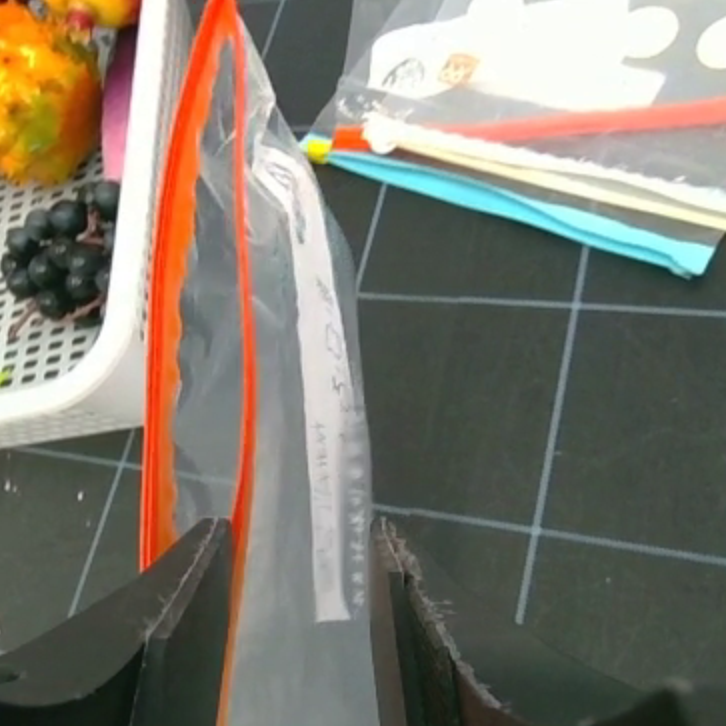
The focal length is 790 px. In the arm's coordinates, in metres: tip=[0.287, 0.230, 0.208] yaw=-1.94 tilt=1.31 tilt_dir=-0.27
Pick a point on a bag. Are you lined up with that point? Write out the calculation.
Bag: pixel (257, 441)
Spot straight below the gripper: (475, 682)
Gap right in the picture ~ -0.011 m
Gap up in the picture ~ 0.025 m
Picture right, in the arm's axes = (cos(yaw), sin(yaw)) = (cos(-1.94), sin(-1.94)) = (-0.361, -0.933)
Picture up, in the arm's axes = (-sin(yaw), cos(yaw)) = (0.933, -0.361)
Move = gap right * picture right + gap up * picture up = -0.011 * (-0.361, -0.933) + 0.025 * (0.933, -0.361) = (0.027, 0.001) m
Goal = tip + move = (0.287, 0.230) + (0.027, 0.001) = (0.314, 0.231) m
Distance to move = sqrt(0.027**2 + 0.001**2) = 0.027 m
Lined up (within 0.02 m)? 0.027 >= 0.02, so no
